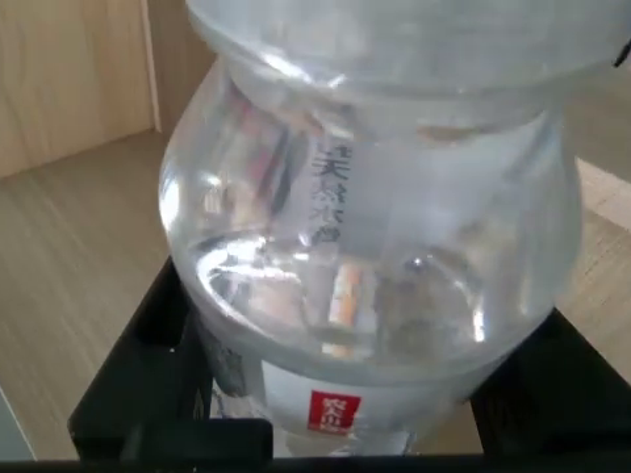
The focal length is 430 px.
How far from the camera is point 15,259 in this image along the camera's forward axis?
45.9 cm

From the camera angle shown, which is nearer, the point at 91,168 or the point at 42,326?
the point at 42,326

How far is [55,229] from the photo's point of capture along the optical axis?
0.499m

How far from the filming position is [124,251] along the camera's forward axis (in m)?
0.492

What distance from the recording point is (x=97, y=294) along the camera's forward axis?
0.446m

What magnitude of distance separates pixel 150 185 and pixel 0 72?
211 mm

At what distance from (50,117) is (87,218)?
0.479 feet

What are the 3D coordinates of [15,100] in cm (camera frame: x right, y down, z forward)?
(-36.3, -16.5, 49.1)

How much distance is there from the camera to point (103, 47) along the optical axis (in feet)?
1.728

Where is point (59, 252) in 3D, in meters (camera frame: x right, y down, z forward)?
(-0.295, 0.019, 0.476)

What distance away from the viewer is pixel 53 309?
1.394 feet

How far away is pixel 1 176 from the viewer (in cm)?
53.4

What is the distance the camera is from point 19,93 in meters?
0.489

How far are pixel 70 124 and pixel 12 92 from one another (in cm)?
8.1

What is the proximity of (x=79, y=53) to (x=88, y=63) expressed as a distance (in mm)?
18

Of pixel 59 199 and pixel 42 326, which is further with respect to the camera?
pixel 59 199

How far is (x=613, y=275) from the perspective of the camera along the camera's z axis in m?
0.419

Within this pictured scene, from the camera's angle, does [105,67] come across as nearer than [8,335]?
No

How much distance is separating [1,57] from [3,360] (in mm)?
332

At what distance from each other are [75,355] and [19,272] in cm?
13.2

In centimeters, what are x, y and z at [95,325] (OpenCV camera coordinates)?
(-22.4, 9.0, 42.1)
